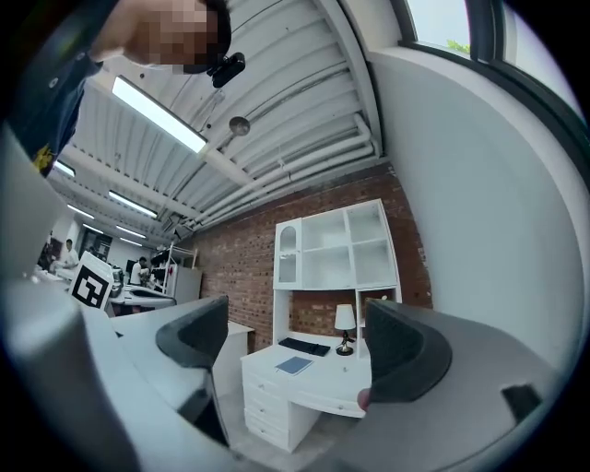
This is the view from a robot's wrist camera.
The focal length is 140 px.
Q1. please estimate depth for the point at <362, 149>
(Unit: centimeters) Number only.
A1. 120.7

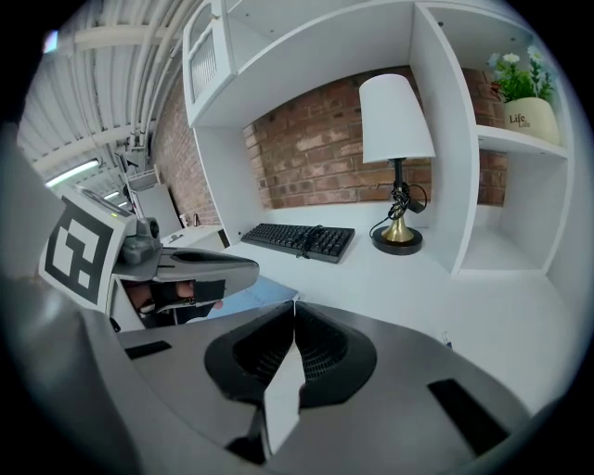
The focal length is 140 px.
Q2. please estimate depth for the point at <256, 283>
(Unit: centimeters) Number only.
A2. 29.2

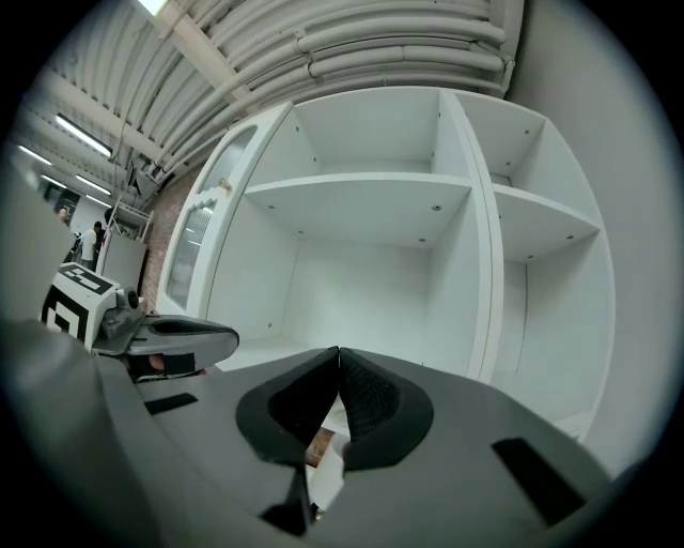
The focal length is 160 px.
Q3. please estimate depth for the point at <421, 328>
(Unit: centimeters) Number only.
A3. 35.2

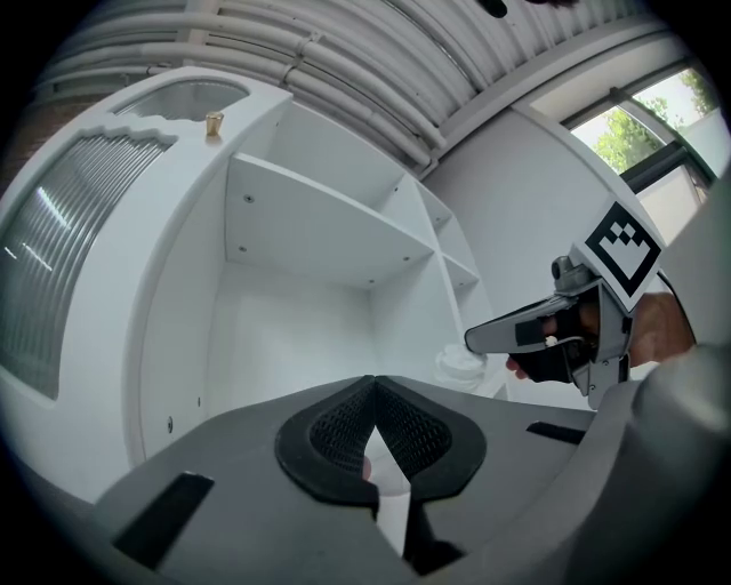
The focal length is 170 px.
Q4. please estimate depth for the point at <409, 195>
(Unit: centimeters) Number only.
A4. 45.8

